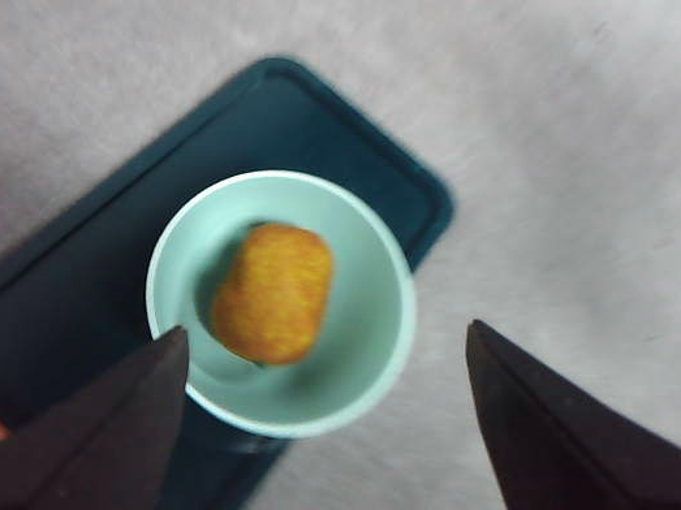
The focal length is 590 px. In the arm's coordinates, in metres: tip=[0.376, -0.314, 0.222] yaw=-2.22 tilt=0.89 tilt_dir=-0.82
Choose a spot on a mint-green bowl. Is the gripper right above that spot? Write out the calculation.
Mint-green bowl: at (313, 396)
Spot straight below the gripper: (263, 435)
Offset right in the image ≈ 0.026 m
Offset up in the image ≈ 0.021 m
Image right, in the arm's axes = (cos(yaw), sin(yaw)) = (cos(-2.22), sin(-2.22)) = (-0.605, -0.797)
Image up, in the arm's axes = (-sin(yaw), cos(yaw)) = (0.797, -0.605)
Move = offset right × image right + offset up × image up = 0.026 × (-0.605, -0.797) + 0.021 × (0.797, -0.605) = (0.001, -0.033) m
New position = tip + move = (0.376, -0.314) + (0.001, -0.033) = (0.377, -0.347) m
Length of the move = √(0.001² + (-0.033)²) = 0.033 m
Lined up (within 0.02 m)? 0.033 ≥ 0.02, so no
